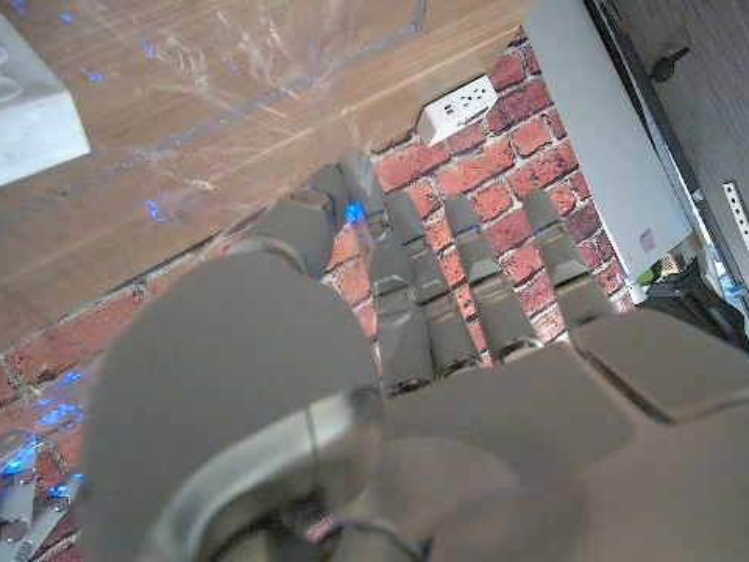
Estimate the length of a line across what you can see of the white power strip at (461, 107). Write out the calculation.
True size ≈ 15.4 cm
Edges: (418, 131), (495, 90)
Apparent size = √((495 − 418)² + (131 − 90)²) = 87 px
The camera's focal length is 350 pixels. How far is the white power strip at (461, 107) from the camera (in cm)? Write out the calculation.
Distance = focal length × true size / apparent size = 350 × 15.4 / 87 = 62.0 cm
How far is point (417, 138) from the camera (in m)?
0.684
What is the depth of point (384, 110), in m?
0.531
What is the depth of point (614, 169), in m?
1.579
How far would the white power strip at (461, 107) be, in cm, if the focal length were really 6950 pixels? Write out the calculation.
Distance = focal length × true size / apparent size = 6950 × 15.4 / 87 = 1230.2 cm
